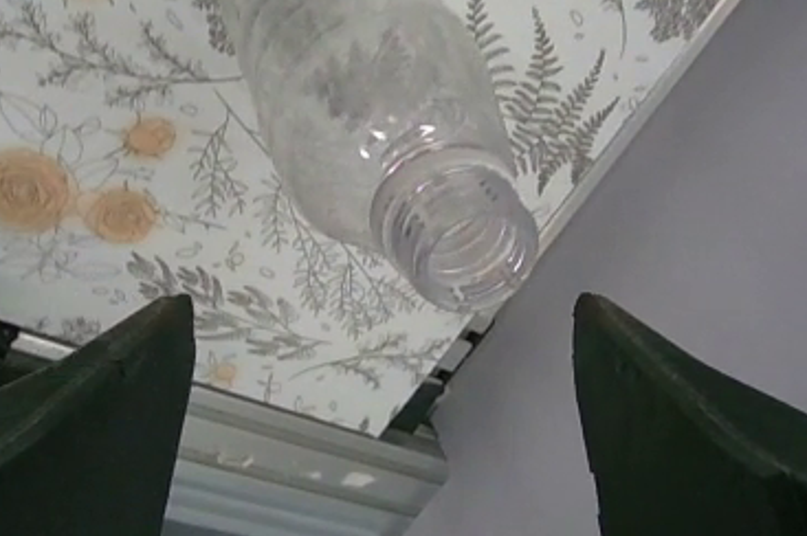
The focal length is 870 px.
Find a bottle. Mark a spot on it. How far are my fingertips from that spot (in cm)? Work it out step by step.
Where the fingertips would meet: pixel (381, 312), depth ~ 14.9 cm
Bottle: pixel (381, 126), depth ~ 18.0 cm
Forward = object depth - fingertip depth = 18.0 - 14.9 = 3.1 cm
Right of the fingertips ~ 0.0 cm
Down from the fingertips ~ -3.5 cm
Straight-line distance = sqrt(forward**2 + right**2 + down**2) = sqrt(3.1**2 + 0.0**2 + (-3.5)**2) = 4.7 cm
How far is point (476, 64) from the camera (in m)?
0.203
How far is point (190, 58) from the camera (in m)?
0.346
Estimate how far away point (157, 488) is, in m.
0.126
